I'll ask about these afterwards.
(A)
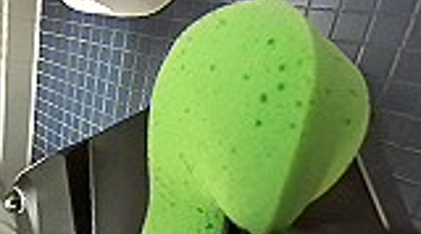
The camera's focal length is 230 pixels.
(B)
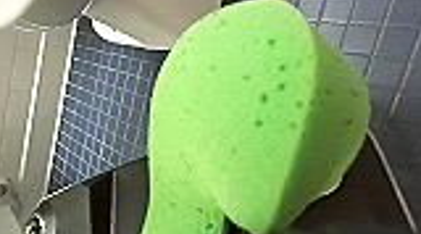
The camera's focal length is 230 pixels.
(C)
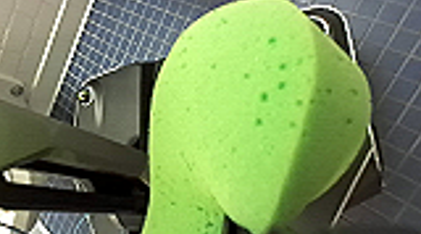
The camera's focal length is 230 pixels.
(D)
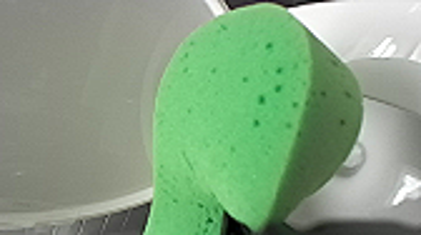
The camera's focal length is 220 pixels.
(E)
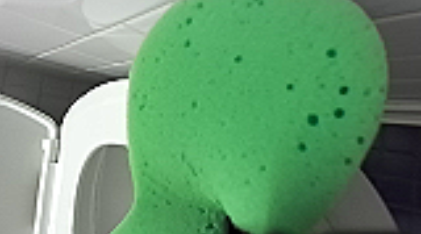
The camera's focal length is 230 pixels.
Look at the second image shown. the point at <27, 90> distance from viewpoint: 0.848 m
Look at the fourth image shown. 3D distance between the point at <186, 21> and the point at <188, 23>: 0.004 m
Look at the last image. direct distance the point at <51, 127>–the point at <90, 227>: 0.195 m
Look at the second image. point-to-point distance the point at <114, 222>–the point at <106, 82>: 0.546 m
